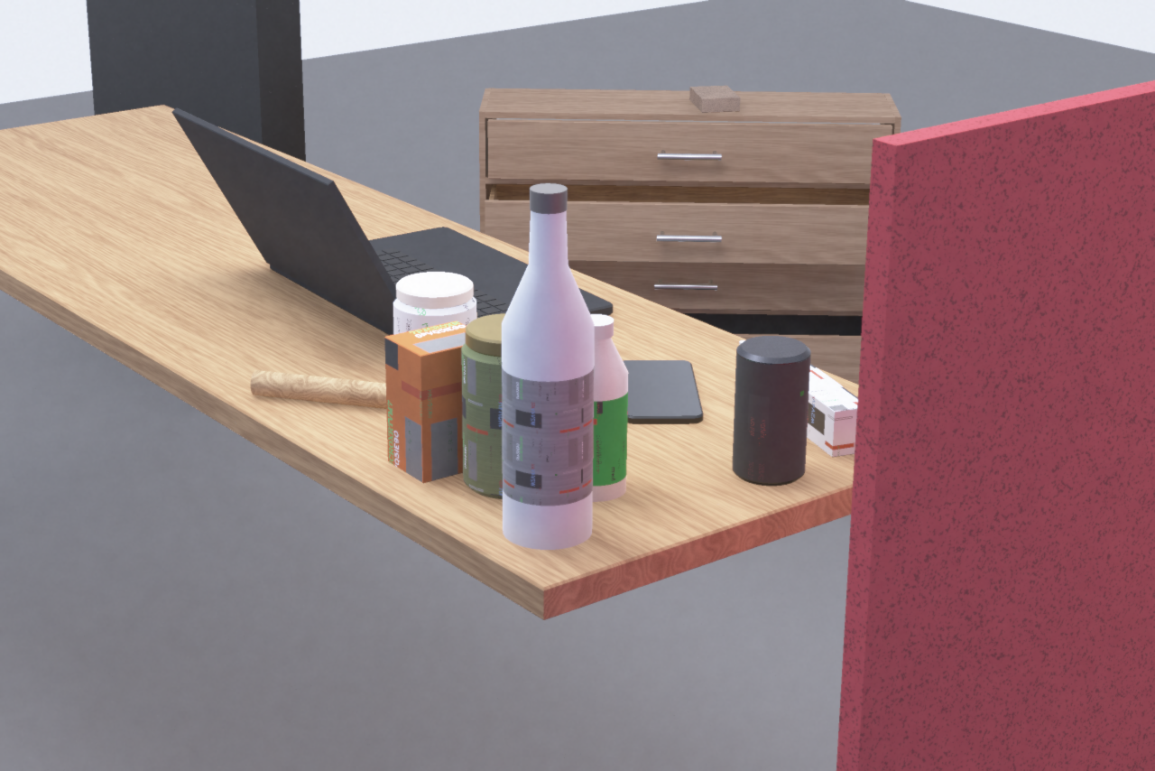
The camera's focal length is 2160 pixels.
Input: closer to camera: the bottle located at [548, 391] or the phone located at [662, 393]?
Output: bottle
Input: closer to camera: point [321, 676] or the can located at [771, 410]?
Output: can located at [771, 410]
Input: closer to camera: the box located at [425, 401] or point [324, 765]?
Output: box located at [425, 401]
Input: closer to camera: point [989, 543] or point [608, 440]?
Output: point [989, 543]
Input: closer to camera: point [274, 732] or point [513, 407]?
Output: point [513, 407]
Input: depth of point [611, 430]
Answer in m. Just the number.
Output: 1.87
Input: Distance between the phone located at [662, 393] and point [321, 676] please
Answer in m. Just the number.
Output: 1.14
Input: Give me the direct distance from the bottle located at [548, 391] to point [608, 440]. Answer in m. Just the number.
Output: 0.14
